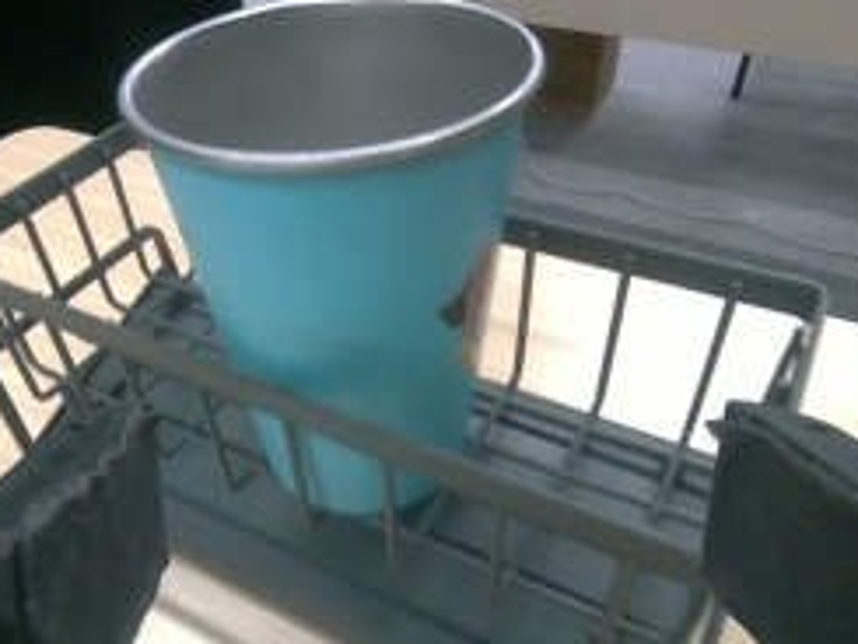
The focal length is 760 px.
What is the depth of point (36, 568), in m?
0.07
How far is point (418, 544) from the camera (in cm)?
23.6
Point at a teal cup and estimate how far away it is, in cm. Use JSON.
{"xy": [323, 110], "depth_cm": 20.5}
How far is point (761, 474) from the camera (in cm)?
8.5
